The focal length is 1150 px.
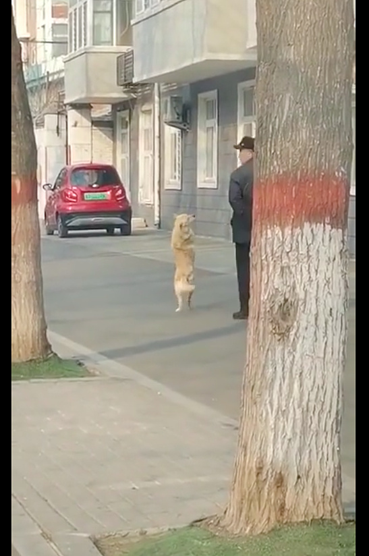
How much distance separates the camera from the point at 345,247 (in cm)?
477

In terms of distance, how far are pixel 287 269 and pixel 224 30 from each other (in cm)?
1740

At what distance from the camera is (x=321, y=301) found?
15.4ft

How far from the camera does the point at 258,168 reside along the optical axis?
4.75m

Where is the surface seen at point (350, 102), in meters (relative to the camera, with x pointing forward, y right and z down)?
(4.67, 0.67, -0.71)

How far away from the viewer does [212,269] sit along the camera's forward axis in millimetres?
18406

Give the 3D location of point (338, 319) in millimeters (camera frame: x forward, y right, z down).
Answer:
(4723, 636, 171)

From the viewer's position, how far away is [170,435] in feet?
23.9

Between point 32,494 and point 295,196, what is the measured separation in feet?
7.74

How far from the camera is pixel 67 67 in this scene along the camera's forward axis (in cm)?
3344

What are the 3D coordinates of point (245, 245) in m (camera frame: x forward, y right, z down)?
(12.37, 0.65, -0.35)

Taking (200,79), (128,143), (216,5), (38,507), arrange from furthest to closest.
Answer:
(128,143) → (200,79) → (216,5) → (38,507)

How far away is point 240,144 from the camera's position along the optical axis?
1233 centimetres

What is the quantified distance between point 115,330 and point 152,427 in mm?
4707

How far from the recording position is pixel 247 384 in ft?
16.0

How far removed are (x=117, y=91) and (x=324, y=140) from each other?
90.1ft

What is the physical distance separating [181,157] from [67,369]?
738 inches

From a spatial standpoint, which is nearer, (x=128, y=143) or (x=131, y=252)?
(x=131, y=252)

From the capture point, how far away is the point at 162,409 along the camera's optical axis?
8.09 metres

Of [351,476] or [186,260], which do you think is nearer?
[351,476]

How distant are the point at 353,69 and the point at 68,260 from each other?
55.1 ft

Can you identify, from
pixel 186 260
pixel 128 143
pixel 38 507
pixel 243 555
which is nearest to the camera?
pixel 243 555

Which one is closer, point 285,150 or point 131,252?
point 285,150
